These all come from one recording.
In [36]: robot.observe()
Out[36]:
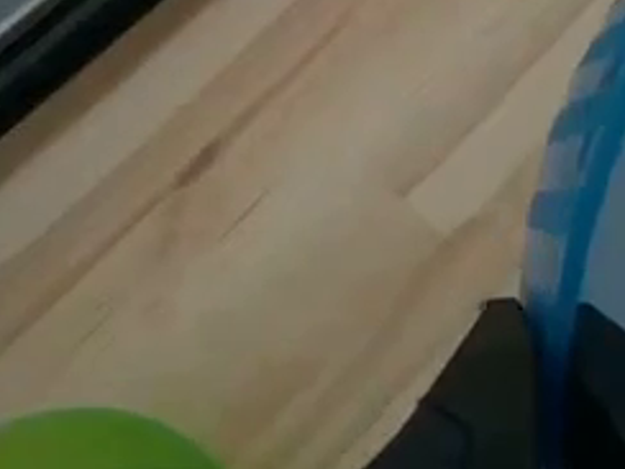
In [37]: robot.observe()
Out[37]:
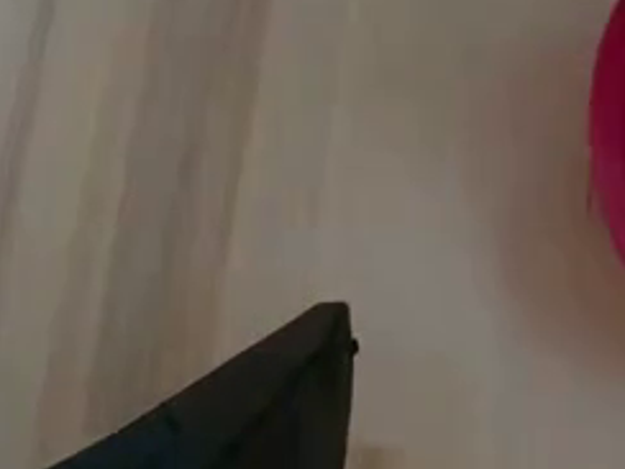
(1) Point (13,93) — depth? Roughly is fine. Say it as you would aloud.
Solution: twenty-two centimetres
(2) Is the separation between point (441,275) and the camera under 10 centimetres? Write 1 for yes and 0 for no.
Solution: 0
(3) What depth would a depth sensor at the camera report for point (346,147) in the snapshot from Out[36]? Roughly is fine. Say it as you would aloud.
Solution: thirty-two centimetres
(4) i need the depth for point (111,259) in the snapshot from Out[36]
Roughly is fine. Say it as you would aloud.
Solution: thirty-three centimetres
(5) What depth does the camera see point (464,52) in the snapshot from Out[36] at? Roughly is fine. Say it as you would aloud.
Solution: thirty-three centimetres
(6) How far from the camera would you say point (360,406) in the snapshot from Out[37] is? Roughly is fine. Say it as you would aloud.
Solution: twenty-one centimetres
